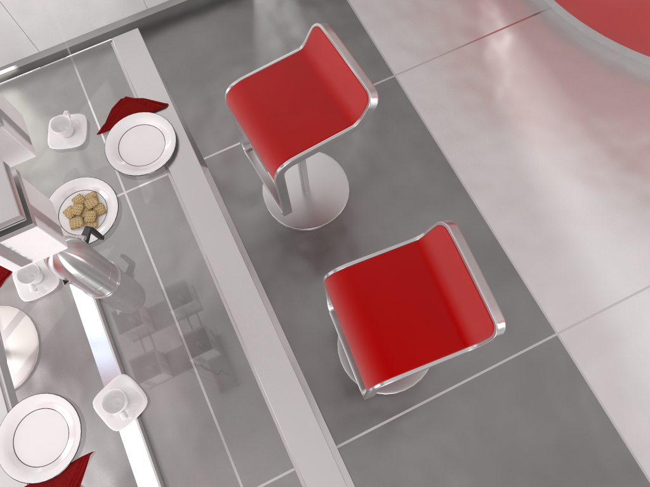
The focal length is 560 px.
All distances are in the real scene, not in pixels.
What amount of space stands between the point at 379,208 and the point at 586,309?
3.36 feet

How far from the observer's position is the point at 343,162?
2769 mm

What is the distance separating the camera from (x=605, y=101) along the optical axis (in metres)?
2.83

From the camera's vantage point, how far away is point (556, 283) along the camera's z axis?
253 cm

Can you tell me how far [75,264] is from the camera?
1335 millimetres

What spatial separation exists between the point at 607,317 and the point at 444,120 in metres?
1.19

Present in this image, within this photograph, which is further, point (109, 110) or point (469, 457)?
point (469, 457)

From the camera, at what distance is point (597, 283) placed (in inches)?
99.5

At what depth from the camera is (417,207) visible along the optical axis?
268cm

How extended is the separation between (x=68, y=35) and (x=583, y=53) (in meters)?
2.68

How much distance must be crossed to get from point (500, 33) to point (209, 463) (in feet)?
8.54

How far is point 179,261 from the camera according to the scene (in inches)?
61.8

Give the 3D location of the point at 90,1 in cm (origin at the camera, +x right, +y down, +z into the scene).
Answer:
(-117, -121, 281)

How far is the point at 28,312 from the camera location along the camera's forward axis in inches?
60.5

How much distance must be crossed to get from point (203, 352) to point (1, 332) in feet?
1.82

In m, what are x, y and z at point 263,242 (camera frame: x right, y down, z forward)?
(-0.29, 0.00, 2.65)

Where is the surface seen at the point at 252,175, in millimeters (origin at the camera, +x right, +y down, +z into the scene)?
(-354, -335, 2762)

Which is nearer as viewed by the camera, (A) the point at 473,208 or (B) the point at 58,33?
(A) the point at 473,208

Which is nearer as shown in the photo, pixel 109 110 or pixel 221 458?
pixel 221 458

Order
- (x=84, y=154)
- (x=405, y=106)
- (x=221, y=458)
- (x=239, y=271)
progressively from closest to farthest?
(x=221, y=458) < (x=239, y=271) < (x=84, y=154) < (x=405, y=106)

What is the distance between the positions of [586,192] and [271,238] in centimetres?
151

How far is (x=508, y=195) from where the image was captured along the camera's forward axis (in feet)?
8.80

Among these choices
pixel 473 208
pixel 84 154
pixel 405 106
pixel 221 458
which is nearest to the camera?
pixel 221 458
